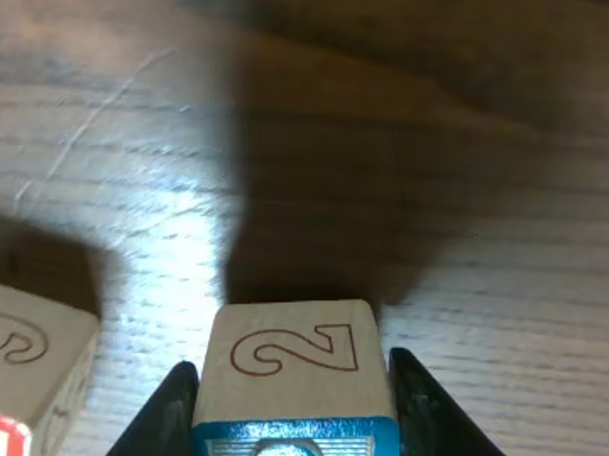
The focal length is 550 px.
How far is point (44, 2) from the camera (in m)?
0.090
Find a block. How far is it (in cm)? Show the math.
Position in the image: (296, 439)
Endpoints: (195, 405), (393, 405)
Apparent size = 393 - 195 = 198 px
Actual size: about 2.9 cm
Distance = focal length * actual size / apparent size = 550 * 2.9 / 198 = 8.1 cm
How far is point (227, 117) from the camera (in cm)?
9.5
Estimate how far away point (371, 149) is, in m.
0.095
